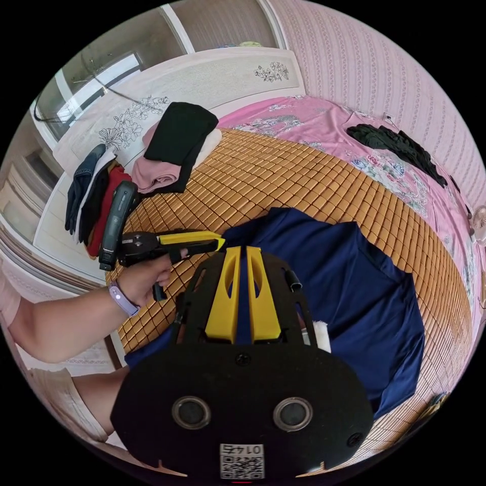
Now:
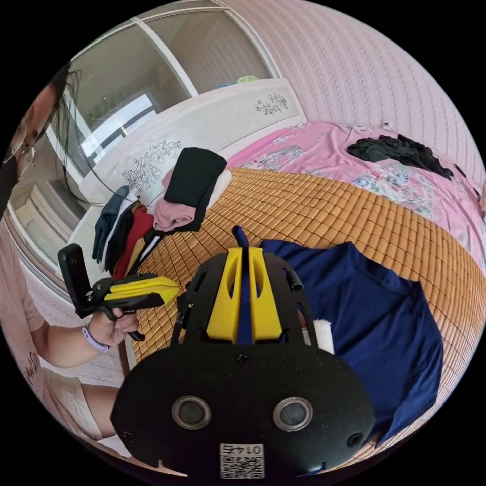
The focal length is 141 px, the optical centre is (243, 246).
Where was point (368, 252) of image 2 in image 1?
[363, 231]
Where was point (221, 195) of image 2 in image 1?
[209, 155]
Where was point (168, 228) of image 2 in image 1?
[148, 189]
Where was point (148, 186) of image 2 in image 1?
[126, 144]
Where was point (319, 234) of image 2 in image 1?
[317, 206]
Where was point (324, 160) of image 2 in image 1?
[323, 135]
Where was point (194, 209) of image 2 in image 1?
[178, 168]
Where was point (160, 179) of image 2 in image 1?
[140, 137]
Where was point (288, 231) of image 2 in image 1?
[285, 199]
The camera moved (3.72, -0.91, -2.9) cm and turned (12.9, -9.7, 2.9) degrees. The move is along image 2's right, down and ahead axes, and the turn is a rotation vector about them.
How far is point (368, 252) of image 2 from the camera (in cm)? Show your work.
Match in image 1: (363, 231)
Lens distortion: too large to triangulate
Depth ~ 23.2 cm
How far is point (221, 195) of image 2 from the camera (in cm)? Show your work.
Match in image 1: (209, 155)
Lens distortion: too large to triangulate
Depth ~ 63.0 cm
